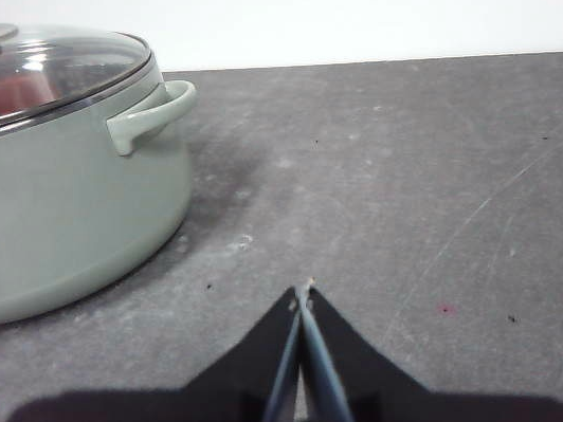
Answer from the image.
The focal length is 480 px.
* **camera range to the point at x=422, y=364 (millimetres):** 258
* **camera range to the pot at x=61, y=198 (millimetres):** 287
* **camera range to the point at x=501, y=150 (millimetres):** 445
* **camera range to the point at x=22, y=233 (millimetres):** 281
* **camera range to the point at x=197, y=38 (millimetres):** 804
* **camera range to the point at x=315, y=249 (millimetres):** 358
